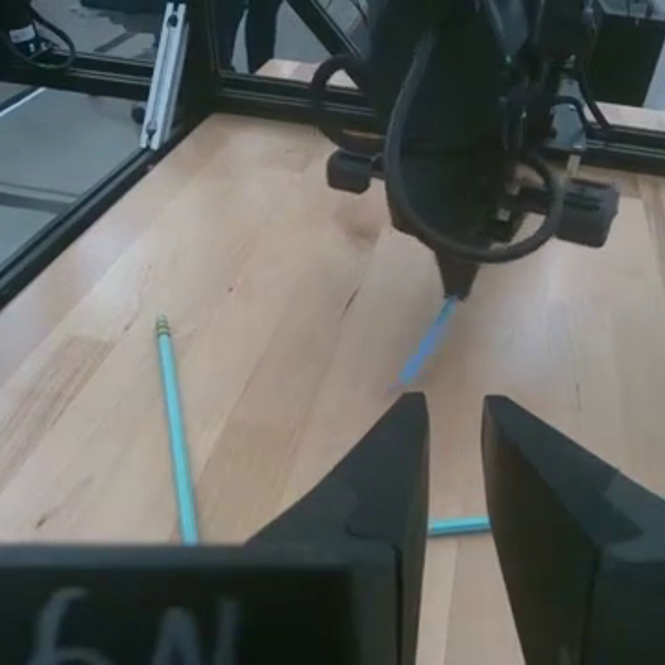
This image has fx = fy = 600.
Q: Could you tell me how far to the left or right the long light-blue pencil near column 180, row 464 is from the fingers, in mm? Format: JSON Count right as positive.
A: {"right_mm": -130}
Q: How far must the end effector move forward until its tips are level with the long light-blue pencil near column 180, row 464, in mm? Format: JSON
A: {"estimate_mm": 175}
